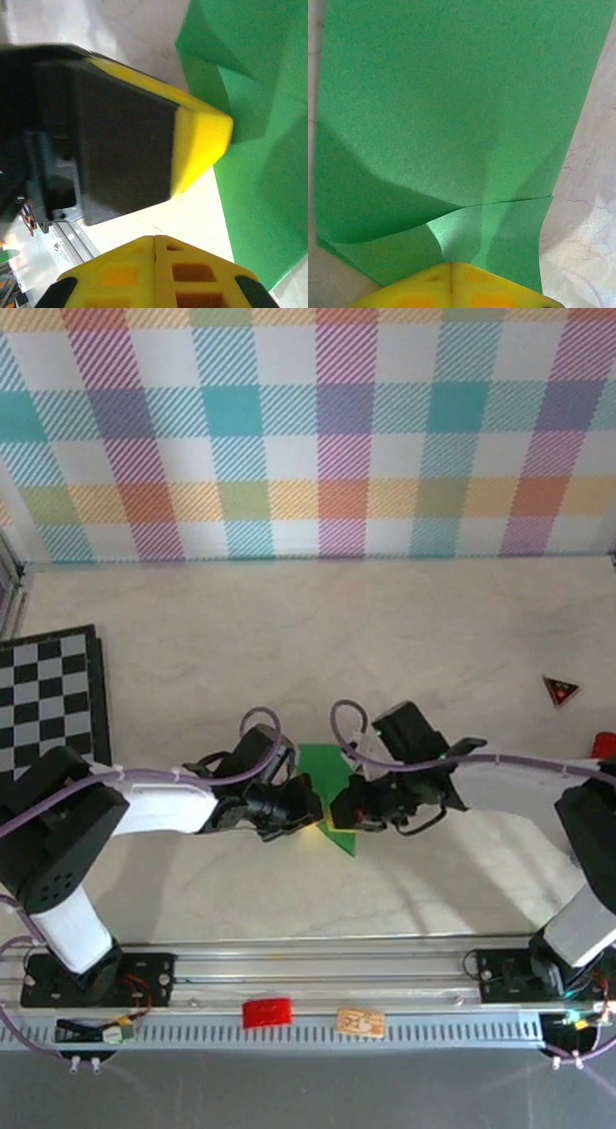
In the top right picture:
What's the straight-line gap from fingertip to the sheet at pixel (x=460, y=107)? 55 mm from the fingertips.
